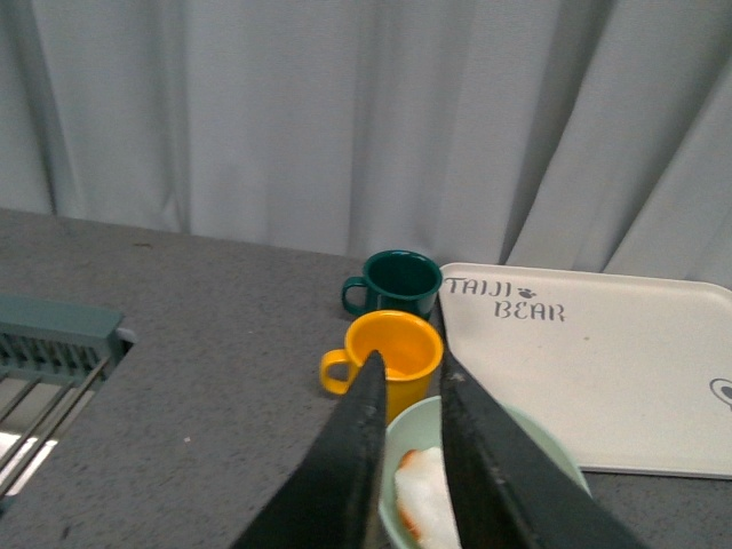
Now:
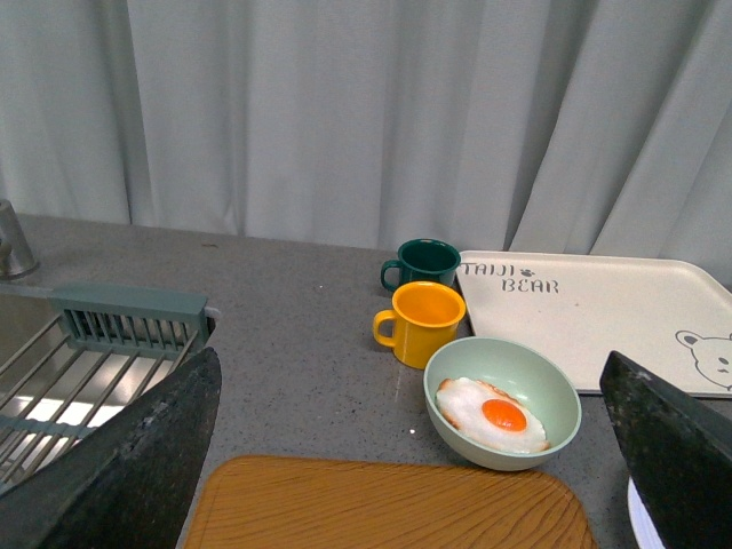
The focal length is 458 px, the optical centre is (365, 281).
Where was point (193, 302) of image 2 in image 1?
[103, 321]
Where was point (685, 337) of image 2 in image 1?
[723, 389]
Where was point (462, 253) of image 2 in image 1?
[448, 267]
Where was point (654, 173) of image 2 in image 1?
[692, 178]
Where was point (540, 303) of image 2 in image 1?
[541, 335]
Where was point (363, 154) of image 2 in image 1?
[328, 141]
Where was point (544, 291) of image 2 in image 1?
[547, 318]
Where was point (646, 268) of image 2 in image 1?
[670, 292]
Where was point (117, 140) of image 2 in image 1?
[29, 111]
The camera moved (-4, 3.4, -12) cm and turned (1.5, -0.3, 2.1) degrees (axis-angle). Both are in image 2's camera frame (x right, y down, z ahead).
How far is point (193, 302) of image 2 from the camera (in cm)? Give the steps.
Same point in image 1: (103, 321)
Lens distortion: small
Without the rotation = (103, 321) rotated by (-1.5, 0.3, -2.1) degrees = (107, 343)
Parallax in x = 107 - 193 = -86 px
Pixels from centre = 107 - 365 = -258 px
Depth = (focal length * move right - pixels from centre * move ahead) / parallax = (458 * (-4) - (-258) * (-12)) / (-86) = (-1832 - 3096) / (-86) = -4928 / (-86) = 57.3 cm
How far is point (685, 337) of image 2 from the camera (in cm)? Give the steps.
Same point in image 1: (723, 389)
Lens distortion: small
Without the rotation = (723, 389) rotated by (-1.5, 0.3, -2.1) degrees = (733, 389)
Parallax in y = 389 - 337 = 52 px
Pixels from centre = 389 - 281 = 108 px
Depth = (focal length * move down - pixels from centre * move ahead) / parallax = (458 * 3.4 - 108 * (-12)) / 52 = (1557.2 - (-1296)) / 52 = 2853.2 / 52 = 54.9 cm
